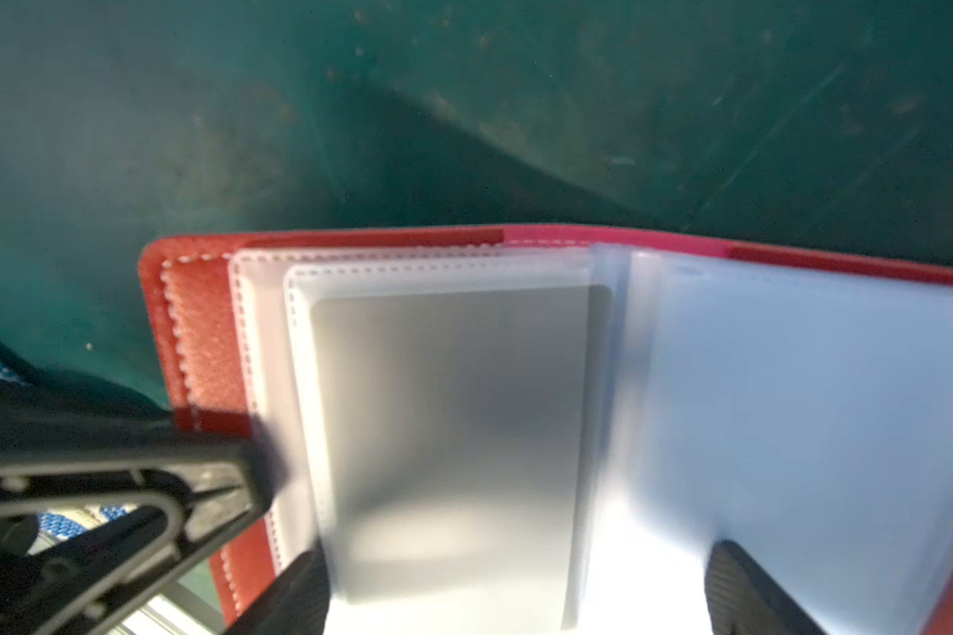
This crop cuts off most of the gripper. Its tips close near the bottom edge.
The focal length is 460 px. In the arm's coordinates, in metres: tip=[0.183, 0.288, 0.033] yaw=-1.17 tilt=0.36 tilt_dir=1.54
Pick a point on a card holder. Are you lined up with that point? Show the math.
Card holder: at (202, 332)
Where the gripper would land: (527, 574)
Offset right in the picture ~ -0.057 m
Offset up in the picture ~ 0.051 m
Picture right, in the arm's axes = (cos(yaw), sin(yaw)) = (cos(-1.17), sin(-1.17)) = (0.390, -0.921)
Picture up, in the arm's axes = (-sin(yaw), cos(yaw)) = (0.921, 0.390)
Move = offset right * picture right + offset up * picture up = -0.057 * (0.390, -0.921) + 0.051 * (0.921, 0.390) = (0.025, 0.072) m
New position = tip + move = (0.183, 0.288) + (0.025, 0.072) = (0.208, 0.360) m
Distance to move = sqrt(0.025**2 + 0.072**2) = 0.076 m
Lined up (within 0.02 m)? 0.076 >= 0.02, so no
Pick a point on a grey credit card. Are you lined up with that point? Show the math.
Grey credit card: at (452, 443)
Where the gripper would land: (527, 574)
Offset right in the picture ~ -0.014 m
Offset up in the picture ~ 0.030 m
Picture right, in the arm's axes = (cos(yaw), sin(yaw)) = (cos(-1.17), sin(-1.17)) = (0.390, -0.921)
Picture up, in the arm's axes = (-sin(yaw), cos(yaw)) = (0.921, 0.390)
Move = offset right * picture right + offset up * picture up = -0.014 * (0.390, -0.921) + 0.030 * (0.921, 0.390) = (0.022, 0.025) m
New position = tip + move = (0.183, 0.288) + (0.022, 0.025) = (0.205, 0.313) m
Distance to move = sqrt(0.022**2 + 0.025**2) = 0.033 m
Lined up (within 0.02 m)? 0.033 >= 0.02, so no
